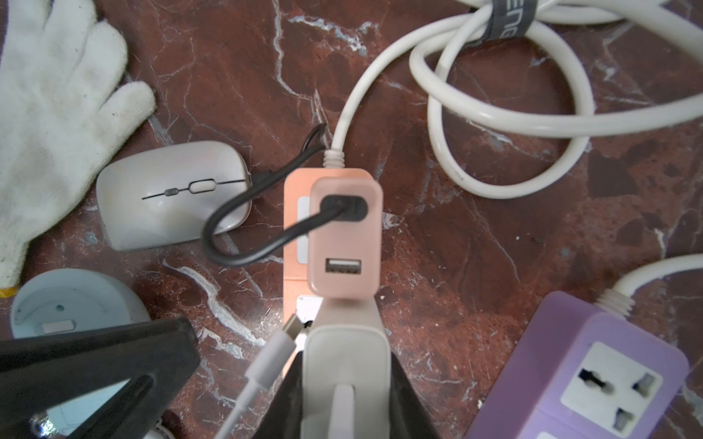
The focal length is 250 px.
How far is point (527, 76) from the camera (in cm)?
14.6
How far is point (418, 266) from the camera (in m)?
0.157
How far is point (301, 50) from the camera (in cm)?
16.2
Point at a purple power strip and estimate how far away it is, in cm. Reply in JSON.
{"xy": [523, 410], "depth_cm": 12.8}
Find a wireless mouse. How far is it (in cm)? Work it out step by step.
Location: (162, 189)
Edges: (98, 209), (250, 178)
Size in pixels = sqrt((250 - 98)**2 + (209 - 178)**2) = 155 px
Actual size ~ 10.0 cm
Distance from the camera = focal length * actual size / size in pixels = 250 * 10.0 / 155 = 16.1 cm
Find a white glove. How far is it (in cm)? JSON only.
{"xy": [67, 125], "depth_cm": 17.8}
